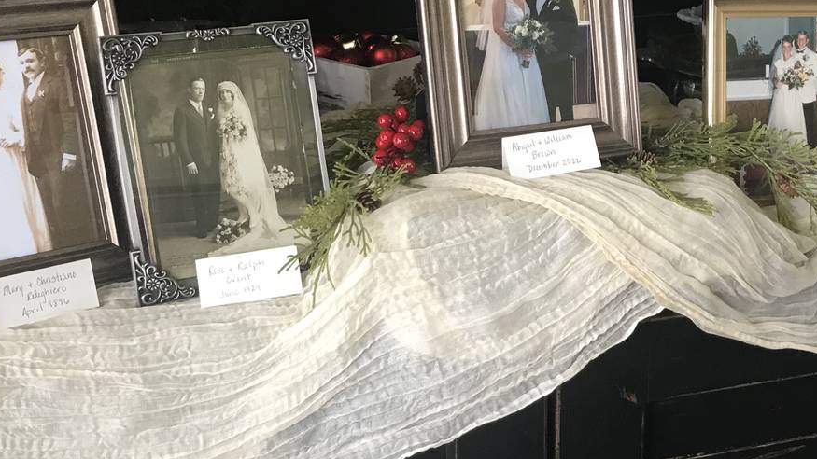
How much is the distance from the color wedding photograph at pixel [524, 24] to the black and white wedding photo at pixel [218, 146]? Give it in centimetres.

27.5 cm

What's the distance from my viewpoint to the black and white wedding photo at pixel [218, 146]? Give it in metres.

1.294 m

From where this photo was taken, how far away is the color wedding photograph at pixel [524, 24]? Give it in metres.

1.359 m

